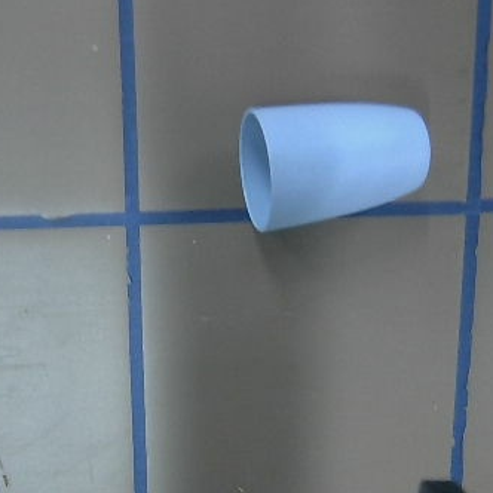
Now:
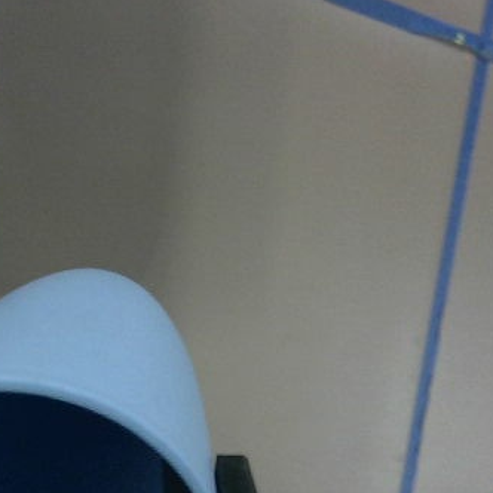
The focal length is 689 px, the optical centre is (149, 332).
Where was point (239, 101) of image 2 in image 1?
out of view
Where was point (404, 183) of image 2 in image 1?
out of view
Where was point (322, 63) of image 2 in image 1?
out of view
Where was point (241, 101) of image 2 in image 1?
out of view
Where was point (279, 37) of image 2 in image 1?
out of view
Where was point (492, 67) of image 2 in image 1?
out of view
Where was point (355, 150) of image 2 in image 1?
out of view
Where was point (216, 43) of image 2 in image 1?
out of view
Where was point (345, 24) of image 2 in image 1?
out of view
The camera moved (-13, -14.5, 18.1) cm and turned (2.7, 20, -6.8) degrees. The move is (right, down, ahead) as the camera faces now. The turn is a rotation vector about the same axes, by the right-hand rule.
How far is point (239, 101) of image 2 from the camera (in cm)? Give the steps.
In image 1: out of view, so can't triangulate
Depth ≈ 28.1 cm
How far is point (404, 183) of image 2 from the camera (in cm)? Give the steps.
In image 1: out of view, so can't triangulate
Depth ≈ 31.5 cm
